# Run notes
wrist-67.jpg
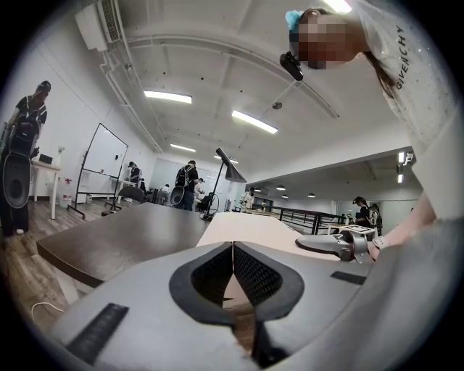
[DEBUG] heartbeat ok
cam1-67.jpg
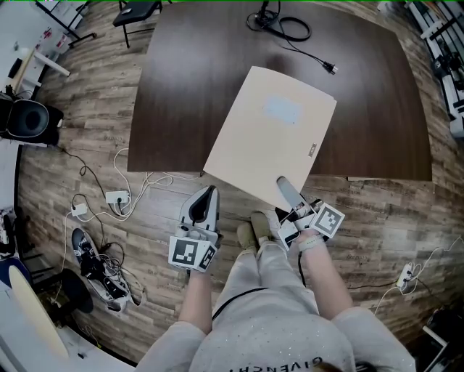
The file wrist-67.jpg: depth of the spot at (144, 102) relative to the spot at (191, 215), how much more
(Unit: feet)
6.6ft.
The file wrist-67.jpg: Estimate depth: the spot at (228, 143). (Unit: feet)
18.0ft.
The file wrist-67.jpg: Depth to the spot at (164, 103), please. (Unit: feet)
10.0ft.
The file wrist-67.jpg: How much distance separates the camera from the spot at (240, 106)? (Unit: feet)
9.8ft.
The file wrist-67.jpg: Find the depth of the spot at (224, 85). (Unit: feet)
7.6ft.
